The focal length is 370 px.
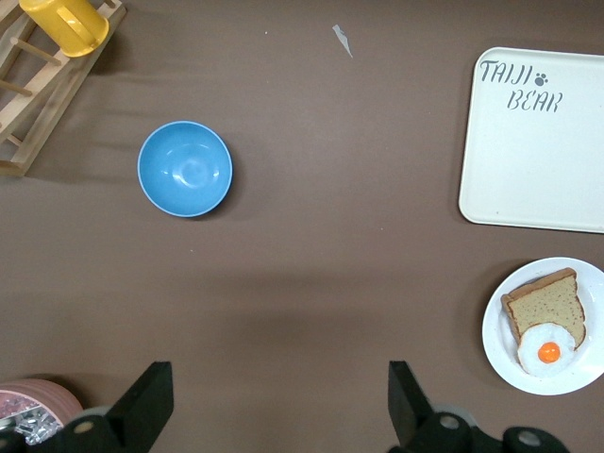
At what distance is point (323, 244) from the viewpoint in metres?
0.582

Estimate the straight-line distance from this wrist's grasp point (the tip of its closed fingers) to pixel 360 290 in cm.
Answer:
43.7

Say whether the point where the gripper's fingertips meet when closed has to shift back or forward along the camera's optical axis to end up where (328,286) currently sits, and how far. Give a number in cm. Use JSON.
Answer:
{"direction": "forward", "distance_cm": 42.4}

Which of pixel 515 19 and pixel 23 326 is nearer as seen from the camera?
pixel 515 19

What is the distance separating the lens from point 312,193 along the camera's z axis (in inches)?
22.64

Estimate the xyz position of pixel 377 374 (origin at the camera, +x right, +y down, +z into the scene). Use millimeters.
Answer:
(119, 236, 601)

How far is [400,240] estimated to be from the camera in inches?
22.84

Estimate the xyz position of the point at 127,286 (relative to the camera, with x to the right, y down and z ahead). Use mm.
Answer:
(-288, 90, 591)

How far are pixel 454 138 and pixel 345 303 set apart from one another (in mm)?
310

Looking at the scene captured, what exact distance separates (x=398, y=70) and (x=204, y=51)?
0.299 metres

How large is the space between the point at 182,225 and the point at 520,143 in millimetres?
544

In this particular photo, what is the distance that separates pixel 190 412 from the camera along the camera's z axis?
61.0 centimetres

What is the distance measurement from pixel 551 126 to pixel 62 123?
29.94 inches

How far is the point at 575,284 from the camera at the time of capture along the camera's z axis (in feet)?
1.774

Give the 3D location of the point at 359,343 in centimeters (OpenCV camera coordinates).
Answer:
(8.8, 18.5, 59.6)

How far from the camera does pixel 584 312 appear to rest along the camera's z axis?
1.840 ft

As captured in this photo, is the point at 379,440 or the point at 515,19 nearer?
the point at 515,19

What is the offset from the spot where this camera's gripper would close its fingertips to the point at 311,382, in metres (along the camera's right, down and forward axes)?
(0.022, 0.189, 0.439)

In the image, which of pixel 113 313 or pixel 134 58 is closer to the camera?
pixel 134 58

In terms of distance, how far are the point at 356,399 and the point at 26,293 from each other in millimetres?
570

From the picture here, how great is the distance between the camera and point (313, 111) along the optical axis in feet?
1.850

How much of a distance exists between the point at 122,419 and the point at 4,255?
642 millimetres

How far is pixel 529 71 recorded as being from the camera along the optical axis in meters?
0.552

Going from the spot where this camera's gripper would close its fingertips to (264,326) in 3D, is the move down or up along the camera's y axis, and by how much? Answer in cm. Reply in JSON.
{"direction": "down", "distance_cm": 9.3}

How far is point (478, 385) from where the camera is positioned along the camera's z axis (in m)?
0.602
